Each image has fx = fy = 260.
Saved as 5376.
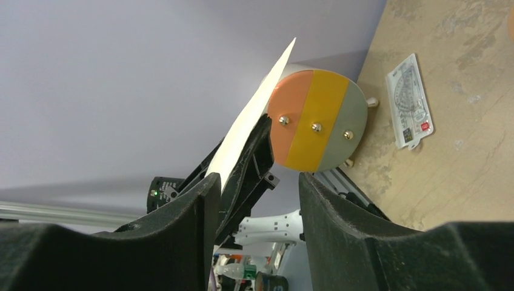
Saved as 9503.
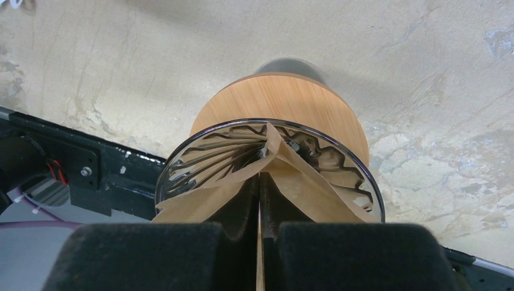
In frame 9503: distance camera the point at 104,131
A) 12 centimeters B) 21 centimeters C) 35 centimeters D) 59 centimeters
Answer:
C
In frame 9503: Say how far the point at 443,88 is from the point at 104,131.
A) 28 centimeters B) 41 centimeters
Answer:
B
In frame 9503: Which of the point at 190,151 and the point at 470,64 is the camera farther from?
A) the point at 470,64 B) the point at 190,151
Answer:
A
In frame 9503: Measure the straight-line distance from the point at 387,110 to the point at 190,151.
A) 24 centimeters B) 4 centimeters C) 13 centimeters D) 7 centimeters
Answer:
A
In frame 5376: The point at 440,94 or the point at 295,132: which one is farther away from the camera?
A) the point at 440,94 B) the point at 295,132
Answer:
B
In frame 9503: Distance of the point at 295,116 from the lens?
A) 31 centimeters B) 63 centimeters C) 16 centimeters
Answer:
C
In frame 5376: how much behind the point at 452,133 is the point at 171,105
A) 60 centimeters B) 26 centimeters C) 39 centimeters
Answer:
B
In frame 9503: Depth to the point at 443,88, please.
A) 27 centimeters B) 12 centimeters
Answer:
A
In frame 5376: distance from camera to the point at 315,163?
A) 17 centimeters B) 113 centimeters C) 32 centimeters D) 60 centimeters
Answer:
D
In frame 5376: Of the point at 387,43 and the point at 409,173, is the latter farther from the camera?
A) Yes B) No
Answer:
B
